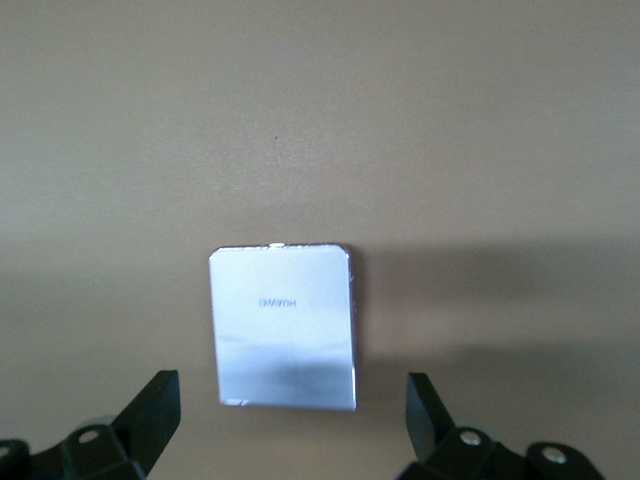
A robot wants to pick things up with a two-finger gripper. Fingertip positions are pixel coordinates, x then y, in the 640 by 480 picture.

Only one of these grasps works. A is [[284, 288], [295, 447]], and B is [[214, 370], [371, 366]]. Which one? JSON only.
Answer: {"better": "B", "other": "finger_hits_object"}

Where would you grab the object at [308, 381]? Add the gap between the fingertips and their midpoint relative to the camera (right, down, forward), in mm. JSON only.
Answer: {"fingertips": [[208, 322], [371, 322]], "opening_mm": 90, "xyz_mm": [-19, 44, 208]}

